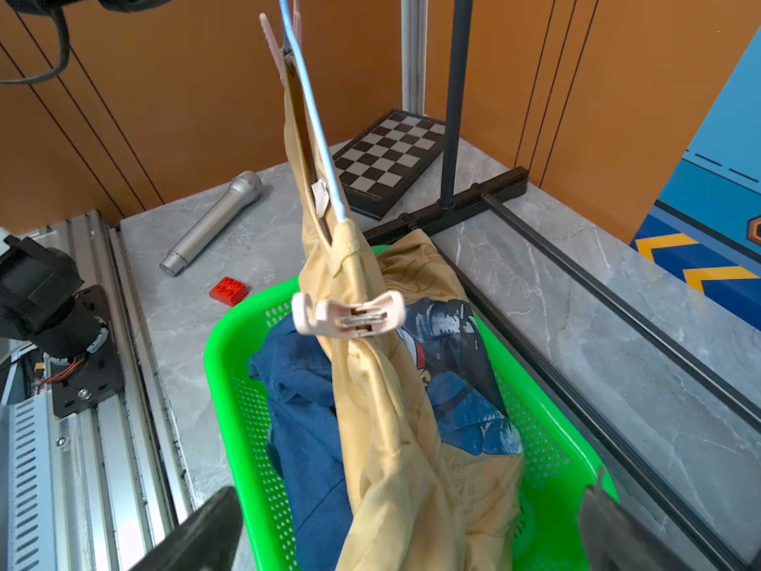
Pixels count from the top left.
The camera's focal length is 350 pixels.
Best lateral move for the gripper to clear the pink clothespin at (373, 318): right.
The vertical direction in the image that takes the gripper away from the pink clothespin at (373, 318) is down.
